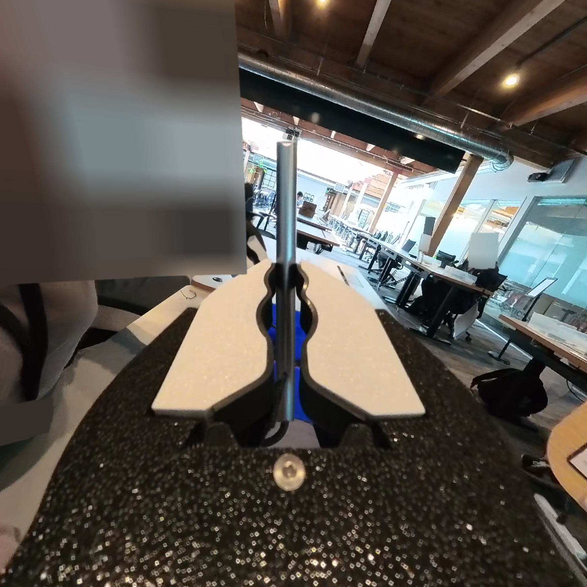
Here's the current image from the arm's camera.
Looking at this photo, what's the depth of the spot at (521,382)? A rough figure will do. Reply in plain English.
Looks like 2.1 metres.
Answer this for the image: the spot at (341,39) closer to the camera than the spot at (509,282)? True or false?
True
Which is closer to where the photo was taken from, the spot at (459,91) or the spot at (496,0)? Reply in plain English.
The spot at (496,0), I think.
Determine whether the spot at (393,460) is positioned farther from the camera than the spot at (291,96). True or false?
False
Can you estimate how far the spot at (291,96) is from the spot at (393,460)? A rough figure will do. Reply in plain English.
Approximately 5.7 metres.
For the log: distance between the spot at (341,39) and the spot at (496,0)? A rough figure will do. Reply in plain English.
Roughly 2.0 metres.
